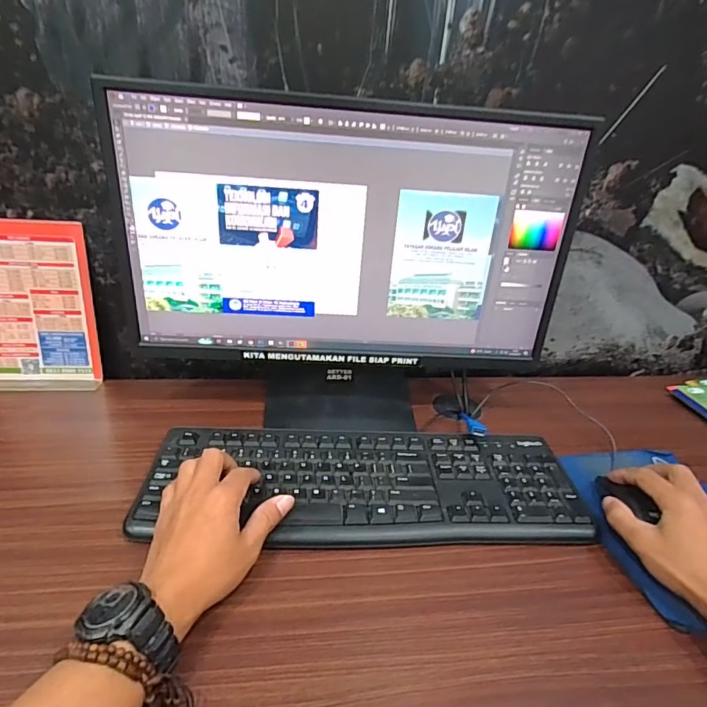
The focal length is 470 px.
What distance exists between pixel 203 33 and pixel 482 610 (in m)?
0.631

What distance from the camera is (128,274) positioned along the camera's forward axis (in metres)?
0.520

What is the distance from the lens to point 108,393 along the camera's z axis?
0.626 metres

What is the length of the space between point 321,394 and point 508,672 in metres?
0.370

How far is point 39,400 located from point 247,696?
478mm

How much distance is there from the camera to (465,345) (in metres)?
0.582

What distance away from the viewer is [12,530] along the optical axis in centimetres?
41.6

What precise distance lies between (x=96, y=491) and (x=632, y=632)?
19.48 inches

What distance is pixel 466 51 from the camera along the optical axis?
21.61 inches

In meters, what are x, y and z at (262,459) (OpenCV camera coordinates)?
(-0.096, 0.111, 0.494)

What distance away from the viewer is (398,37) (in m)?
0.537

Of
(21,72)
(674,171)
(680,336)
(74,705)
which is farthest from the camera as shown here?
(680,336)

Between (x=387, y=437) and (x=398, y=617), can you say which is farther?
(x=387, y=437)

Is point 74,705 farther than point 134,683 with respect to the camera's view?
No

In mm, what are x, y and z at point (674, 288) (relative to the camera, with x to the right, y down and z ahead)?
(504, -102, 736)

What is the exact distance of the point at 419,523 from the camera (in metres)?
0.437

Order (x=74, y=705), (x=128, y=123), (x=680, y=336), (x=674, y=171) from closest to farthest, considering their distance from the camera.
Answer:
(x=74, y=705)
(x=128, y=123)
(x=674, y=171)
(x=680, y=336)

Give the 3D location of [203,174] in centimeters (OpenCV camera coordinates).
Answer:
(-15.4, -18.3, 48.0)

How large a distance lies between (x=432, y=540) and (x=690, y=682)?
20.7 centimetres

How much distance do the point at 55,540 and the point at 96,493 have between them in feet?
0.192

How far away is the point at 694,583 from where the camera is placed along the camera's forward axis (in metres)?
0.374

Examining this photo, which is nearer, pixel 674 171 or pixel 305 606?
pixel 305 606

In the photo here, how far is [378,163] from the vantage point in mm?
483
